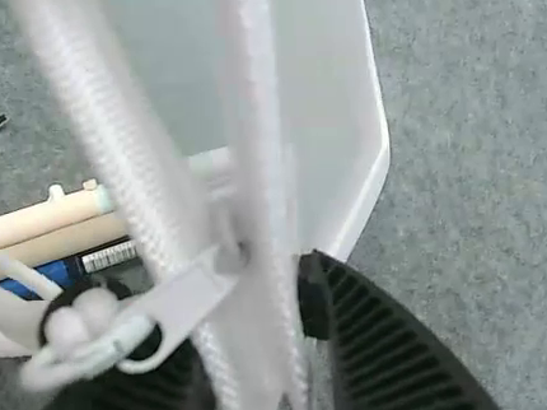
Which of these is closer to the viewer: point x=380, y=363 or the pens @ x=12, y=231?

Point x=380, y=363.

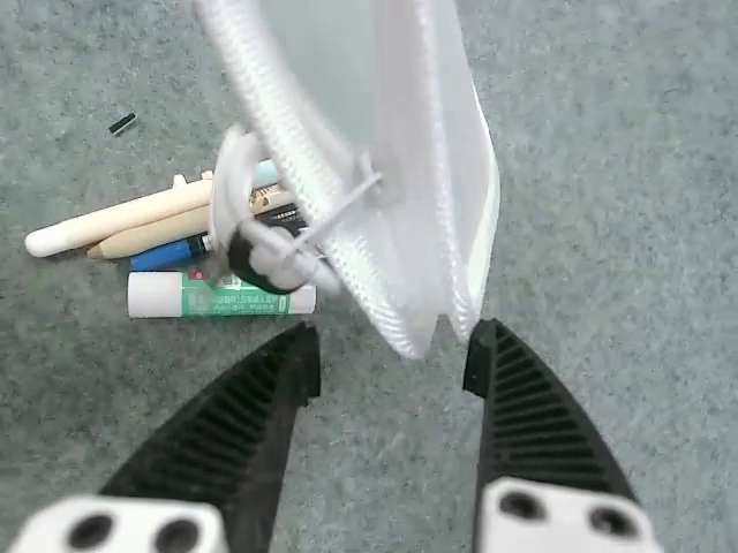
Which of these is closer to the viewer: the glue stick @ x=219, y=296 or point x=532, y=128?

The glue stick @ x=219, y=296.

